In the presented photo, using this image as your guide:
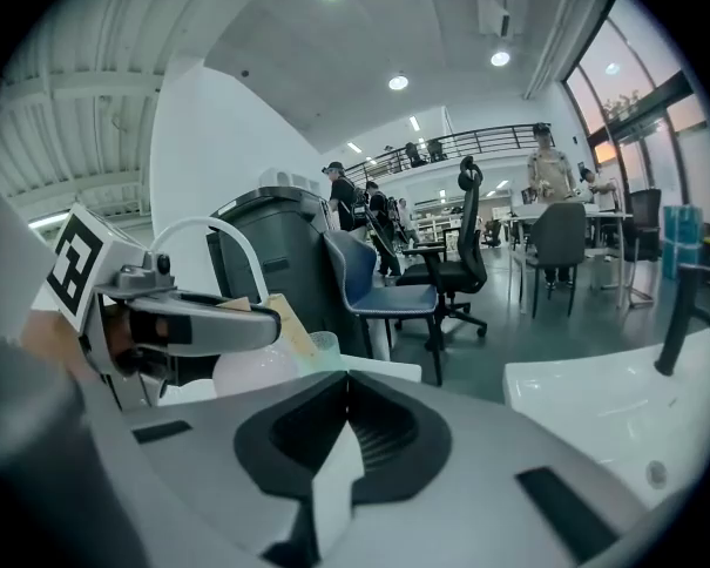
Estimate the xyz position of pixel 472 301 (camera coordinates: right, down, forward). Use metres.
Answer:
(1.116, 0.160, 1.519)

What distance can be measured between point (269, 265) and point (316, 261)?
7.77 inches

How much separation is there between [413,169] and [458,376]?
5.341 m

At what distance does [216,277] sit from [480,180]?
150.8 centimetres

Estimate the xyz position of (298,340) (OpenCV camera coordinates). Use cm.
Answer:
(-8.0, 8.2, 24.0)

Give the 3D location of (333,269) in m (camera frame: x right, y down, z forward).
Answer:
(-0.094, -0.065, 0.779)

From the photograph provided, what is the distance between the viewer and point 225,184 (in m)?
1.338

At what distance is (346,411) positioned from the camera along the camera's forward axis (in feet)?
0.316

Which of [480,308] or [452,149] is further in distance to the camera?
[452,149]

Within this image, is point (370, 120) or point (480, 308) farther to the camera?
point (370, 120)

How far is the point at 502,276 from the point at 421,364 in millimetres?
1957

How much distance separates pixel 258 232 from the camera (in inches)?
25.50

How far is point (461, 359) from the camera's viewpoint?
865 mm

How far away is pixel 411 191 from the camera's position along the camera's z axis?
190.52 inches

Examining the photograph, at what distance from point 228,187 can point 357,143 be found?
16.852 feet

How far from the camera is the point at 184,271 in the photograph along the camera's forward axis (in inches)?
24.24

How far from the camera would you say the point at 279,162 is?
6.611ft

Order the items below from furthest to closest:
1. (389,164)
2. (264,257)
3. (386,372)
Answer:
(389,164)
(264,257)
(386,372)

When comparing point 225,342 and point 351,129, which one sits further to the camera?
point 351,129

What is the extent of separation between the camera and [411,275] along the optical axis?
1.079m

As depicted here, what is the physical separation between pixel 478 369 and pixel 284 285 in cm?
102.4

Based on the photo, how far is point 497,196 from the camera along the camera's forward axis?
3815 mm

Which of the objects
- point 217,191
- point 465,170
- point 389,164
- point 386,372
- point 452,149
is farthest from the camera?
point 389,164
